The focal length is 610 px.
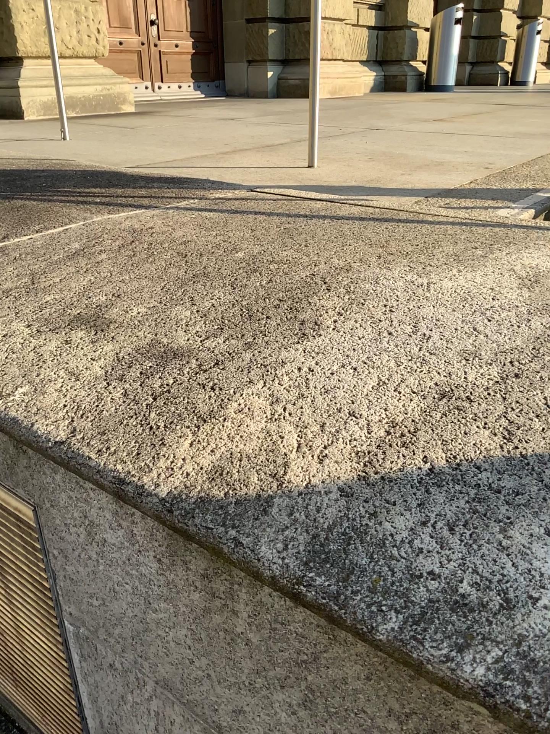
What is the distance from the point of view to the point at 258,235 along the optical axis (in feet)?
4.80

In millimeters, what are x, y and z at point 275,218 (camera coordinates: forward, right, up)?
(1643, 3, 380)

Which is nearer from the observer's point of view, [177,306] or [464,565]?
[464,565]

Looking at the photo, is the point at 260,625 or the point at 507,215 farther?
the point at 507,215

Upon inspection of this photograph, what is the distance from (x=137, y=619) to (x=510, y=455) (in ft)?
2.23

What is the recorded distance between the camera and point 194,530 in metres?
0.58

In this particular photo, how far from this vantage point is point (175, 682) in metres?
1.00

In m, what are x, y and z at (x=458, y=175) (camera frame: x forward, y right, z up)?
(2.50, 0.76, 0.76)

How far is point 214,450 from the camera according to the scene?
675 millimetres

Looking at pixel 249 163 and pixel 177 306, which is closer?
pixel 177 306

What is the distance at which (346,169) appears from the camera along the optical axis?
2619 mm

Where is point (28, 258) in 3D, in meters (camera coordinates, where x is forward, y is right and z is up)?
(1.32, -0.53, 0.22)

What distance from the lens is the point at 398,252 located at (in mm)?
1321

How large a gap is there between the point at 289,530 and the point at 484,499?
0.62 feet

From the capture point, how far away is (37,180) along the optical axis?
221 centimetres

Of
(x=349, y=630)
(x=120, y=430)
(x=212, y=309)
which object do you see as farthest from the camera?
(x=212, y=309)

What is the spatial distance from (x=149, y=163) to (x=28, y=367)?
83.2 inches

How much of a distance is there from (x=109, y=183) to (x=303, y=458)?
1791 millimetres

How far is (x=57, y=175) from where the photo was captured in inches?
91.5

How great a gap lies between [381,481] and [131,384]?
0.37 meters

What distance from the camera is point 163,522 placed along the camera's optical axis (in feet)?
2.02

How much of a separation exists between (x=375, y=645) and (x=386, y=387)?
0.36 meters

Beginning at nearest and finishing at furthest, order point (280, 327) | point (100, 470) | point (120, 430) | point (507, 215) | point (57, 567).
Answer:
point (100, 470) → point (120, 430) → point (280, 327) → point (57, 567) → point (507, 215)
